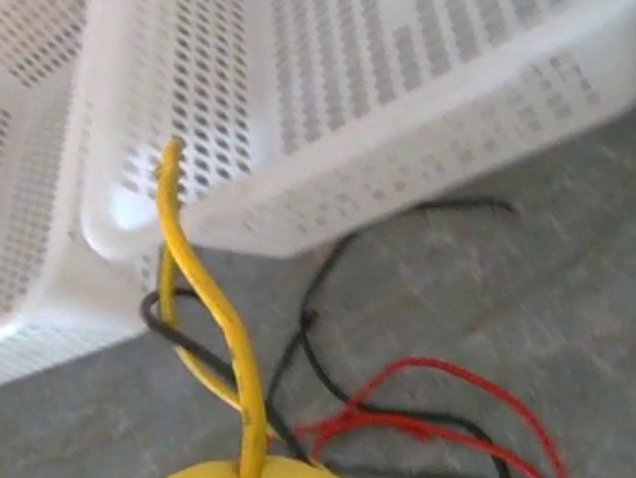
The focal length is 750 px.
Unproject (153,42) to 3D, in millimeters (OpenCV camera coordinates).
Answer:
(-93, -111, 412)

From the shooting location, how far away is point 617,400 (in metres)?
0.278

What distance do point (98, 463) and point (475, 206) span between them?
0.833 ft

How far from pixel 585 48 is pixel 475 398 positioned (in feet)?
0.465

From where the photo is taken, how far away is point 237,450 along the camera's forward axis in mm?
367

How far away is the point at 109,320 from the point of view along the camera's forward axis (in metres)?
0.397

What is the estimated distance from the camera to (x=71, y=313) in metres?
0.363

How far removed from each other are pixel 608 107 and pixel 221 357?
8.75 inches

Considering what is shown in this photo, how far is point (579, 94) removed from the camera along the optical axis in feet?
0.932

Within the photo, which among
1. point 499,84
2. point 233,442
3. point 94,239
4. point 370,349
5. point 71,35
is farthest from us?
point 71,35

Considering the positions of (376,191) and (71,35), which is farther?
(71,35)

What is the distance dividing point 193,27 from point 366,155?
229 millimetres

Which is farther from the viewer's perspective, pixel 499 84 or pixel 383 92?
pixel 383 92

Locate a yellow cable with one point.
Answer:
[216,305]

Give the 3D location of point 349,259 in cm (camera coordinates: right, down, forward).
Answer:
(1.5, 1.0, 37.5)

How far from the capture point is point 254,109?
1.451ft

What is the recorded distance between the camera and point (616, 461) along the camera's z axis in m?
0.270

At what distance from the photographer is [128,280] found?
40.6cm
